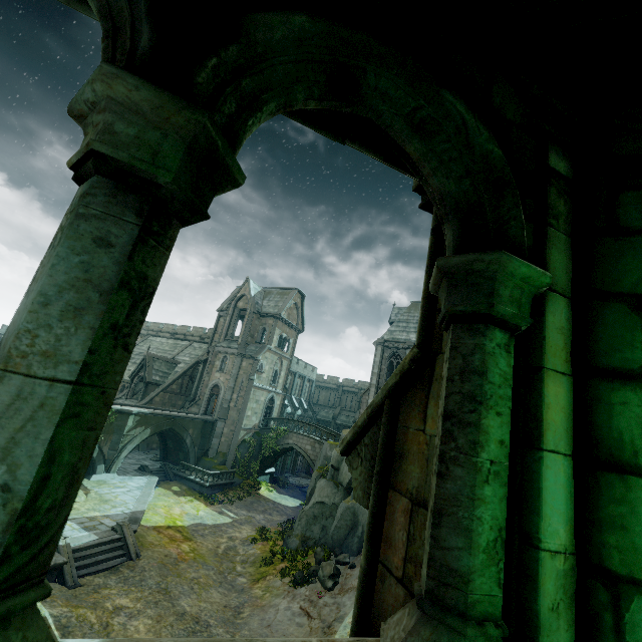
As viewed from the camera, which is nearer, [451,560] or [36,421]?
[36,421]

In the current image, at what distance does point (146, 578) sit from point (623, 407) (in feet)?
64.1

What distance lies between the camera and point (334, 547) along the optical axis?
720 inches

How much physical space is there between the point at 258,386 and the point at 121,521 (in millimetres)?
19772

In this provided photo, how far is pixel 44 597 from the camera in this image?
0.71 meters

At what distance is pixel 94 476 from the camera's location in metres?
23.0

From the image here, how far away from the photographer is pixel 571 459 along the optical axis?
1.20m

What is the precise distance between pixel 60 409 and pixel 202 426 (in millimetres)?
35079

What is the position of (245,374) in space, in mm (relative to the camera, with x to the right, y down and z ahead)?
(-8494, 6019, 36000)

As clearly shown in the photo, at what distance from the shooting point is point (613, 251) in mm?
1386

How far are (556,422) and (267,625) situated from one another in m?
17.8

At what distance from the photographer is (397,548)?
150 centimetres

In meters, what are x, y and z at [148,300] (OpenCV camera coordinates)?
(-0.48, -0.06, 0.90)

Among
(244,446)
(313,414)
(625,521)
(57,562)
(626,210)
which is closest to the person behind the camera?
(625,521)

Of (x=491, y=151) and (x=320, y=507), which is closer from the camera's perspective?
(x=491, y=151)

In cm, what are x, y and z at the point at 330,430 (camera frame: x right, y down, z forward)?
(109, 1256, 3672)

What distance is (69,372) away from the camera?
0.73 m

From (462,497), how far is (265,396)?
124 feet

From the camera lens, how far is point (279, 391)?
40.0m

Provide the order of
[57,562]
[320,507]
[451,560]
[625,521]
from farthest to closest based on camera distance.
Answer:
[320,507], [57,562], [625,521], [451,560]

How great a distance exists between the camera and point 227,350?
1467 inches

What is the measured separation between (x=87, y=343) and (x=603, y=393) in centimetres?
172

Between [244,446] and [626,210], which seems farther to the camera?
[244,446]
